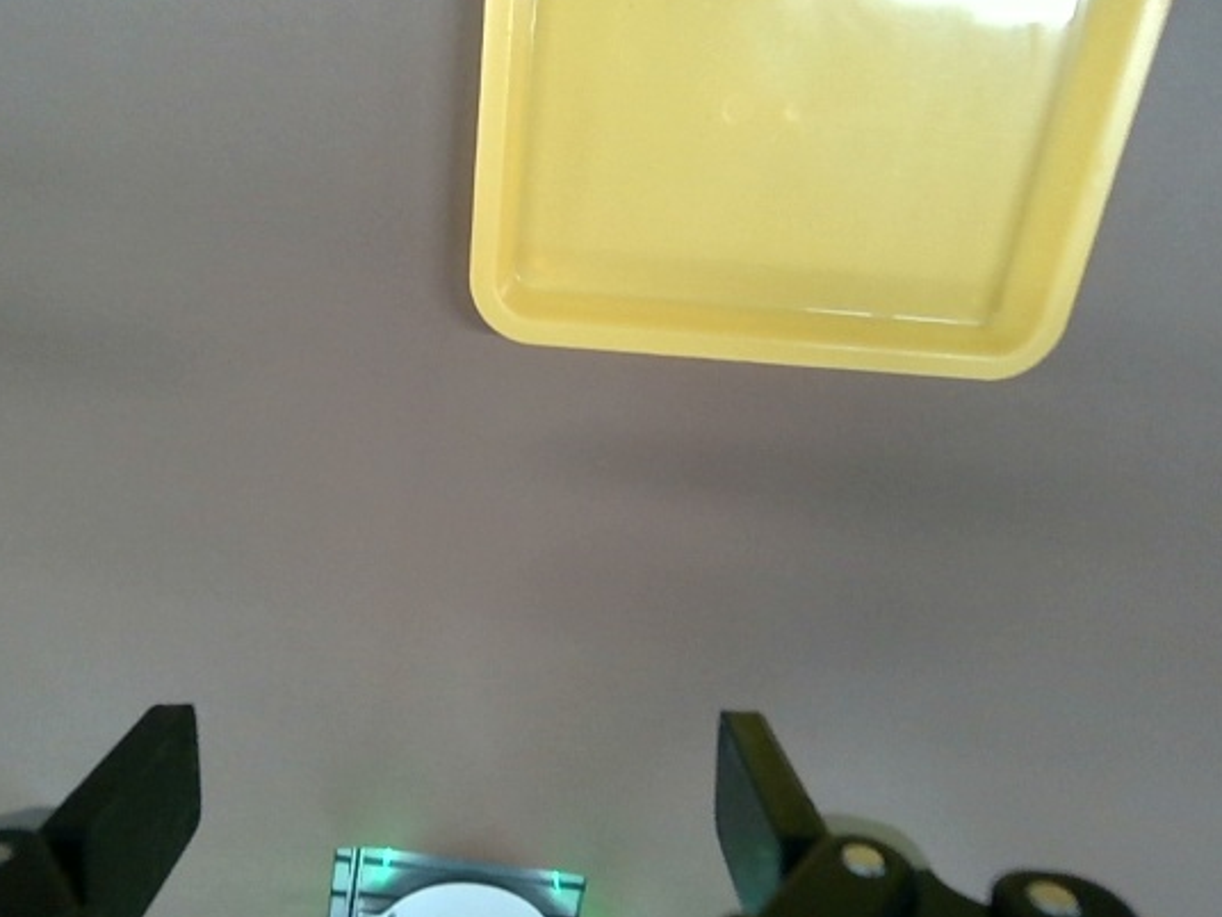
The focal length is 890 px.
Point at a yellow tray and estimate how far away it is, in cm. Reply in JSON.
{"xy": [828, 106], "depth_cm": 47.2}
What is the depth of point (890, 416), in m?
0.538
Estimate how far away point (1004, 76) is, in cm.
46.6
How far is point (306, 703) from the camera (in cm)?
62.4
